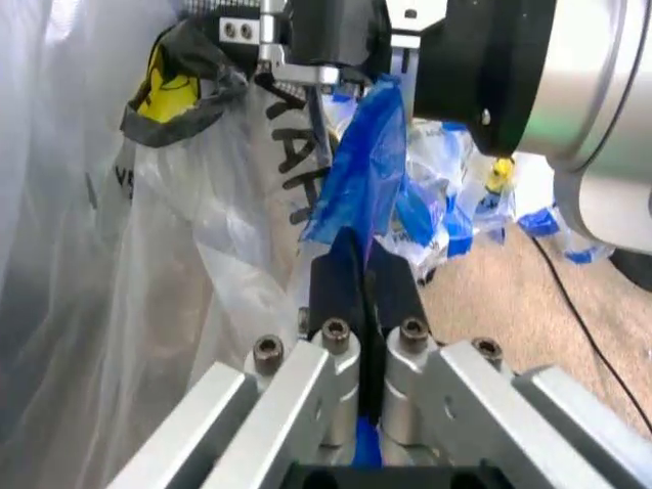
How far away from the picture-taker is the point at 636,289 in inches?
32.55

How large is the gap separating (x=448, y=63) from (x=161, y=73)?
14.9 centimetres

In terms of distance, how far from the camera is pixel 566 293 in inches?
29.60

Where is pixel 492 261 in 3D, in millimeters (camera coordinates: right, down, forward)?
(367, 28, 728)

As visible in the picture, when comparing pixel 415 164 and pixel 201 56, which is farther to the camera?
pixel 415 164

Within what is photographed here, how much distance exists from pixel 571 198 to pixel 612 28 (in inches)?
2.26

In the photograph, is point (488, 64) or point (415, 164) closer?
point (488, 64)

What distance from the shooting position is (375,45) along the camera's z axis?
0.155 metres

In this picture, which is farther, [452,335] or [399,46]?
[452,335]

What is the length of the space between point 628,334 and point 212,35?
38.29 inches

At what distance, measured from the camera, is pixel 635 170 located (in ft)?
0.467

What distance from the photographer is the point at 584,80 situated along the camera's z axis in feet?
0.439

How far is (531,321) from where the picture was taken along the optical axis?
2.250 feet

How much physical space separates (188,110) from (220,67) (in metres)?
0.030

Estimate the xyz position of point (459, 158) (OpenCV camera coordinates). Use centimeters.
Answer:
(24.3, -11.8, 60.6)

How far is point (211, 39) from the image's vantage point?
19.1 centimetres

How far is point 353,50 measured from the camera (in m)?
0.150

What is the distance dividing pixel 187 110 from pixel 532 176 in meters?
0.690

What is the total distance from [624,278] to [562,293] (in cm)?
23.5

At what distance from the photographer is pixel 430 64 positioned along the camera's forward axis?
15.2 centimetres

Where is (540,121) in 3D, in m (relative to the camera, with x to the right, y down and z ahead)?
(0.095, -0.041, 0.146)
